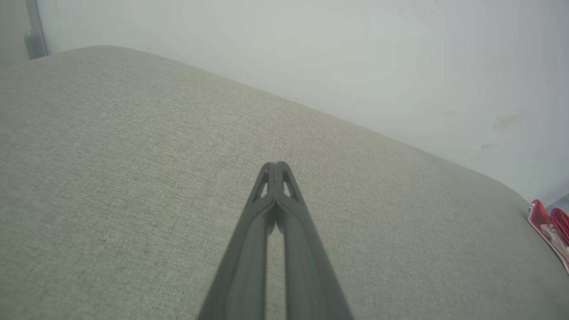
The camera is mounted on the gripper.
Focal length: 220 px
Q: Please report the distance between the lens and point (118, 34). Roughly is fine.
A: 61 cm
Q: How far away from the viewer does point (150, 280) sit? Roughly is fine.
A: 15 cm
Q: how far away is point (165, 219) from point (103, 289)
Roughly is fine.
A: 6 cm
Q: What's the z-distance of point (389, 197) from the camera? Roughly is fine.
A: 31 cm
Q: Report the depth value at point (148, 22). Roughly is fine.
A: 59 cm
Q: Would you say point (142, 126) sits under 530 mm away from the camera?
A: Yes
